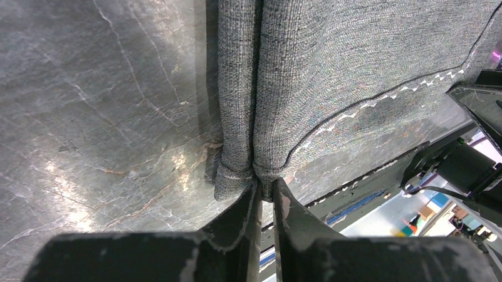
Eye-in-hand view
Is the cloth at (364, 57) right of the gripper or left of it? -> To center on the cloth at (364, 57), the arm must translate right.
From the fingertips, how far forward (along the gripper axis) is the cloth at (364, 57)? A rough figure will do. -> Depth-wise, along the approach, the cloth at (364, 57) lies in front of the fingers by 55 millimetres.
